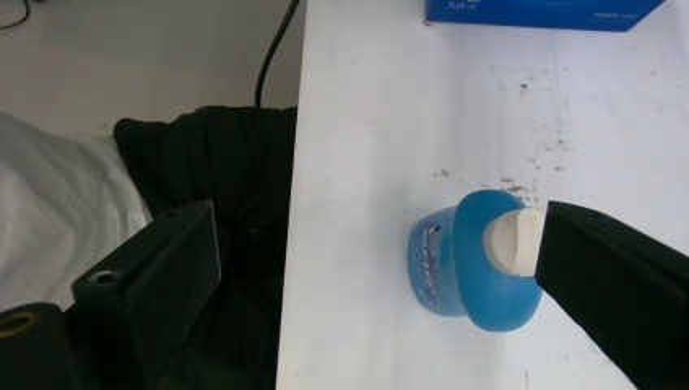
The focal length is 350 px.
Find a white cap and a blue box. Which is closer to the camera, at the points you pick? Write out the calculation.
White cap: at (512, 233), depth ≈ 17.0 cm
Blue box: at (587, 17), depth ≈ 40.2 cm
Comparison: 17.0 < 40.2
Answer: white cap
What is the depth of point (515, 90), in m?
0.40
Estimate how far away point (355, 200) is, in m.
0.37
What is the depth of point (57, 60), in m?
1.13
